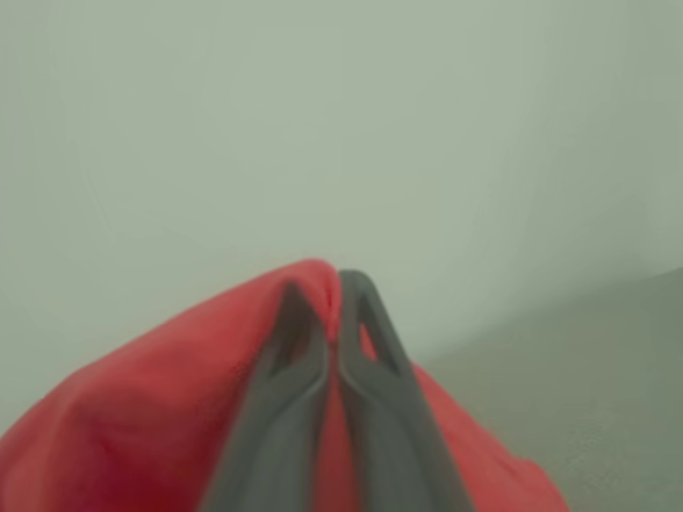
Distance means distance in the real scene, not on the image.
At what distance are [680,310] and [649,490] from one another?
527 millimetres

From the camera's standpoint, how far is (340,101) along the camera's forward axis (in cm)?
69.5

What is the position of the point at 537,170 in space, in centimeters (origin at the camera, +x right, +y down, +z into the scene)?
(33.0, -14.4, 94.5)

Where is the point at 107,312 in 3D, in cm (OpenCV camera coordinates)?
(-24.5, 6.0, 59.6)

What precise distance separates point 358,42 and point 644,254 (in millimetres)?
908

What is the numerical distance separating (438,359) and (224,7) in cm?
61.7

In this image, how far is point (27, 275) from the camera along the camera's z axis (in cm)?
53.8

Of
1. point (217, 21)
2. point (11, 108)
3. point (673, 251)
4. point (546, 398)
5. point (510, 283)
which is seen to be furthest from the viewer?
point (673, 251)

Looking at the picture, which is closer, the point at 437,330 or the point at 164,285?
the point at 164,285

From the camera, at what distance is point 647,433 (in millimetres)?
587

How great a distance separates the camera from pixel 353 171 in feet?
2.42

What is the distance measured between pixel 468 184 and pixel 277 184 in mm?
334

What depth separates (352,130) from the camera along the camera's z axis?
0.72 meters

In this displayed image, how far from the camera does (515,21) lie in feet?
2.67

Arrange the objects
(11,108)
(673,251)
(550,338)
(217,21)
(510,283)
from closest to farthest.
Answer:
1. (11,108)
2. (217,21)
3. (550,338)
4. (510,283)
5. (673,251)

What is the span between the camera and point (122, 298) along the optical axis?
0.60 m

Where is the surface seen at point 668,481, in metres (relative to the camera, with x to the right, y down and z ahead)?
(0.304, 0.210, 0.517)

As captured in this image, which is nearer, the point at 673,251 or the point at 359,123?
the point at 359,123

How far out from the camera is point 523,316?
3.409 feet

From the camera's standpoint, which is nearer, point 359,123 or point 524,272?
point 359,123

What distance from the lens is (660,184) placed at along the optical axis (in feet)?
4.02

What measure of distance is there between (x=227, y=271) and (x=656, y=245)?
41.52 inches

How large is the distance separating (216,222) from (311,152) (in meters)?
0.15
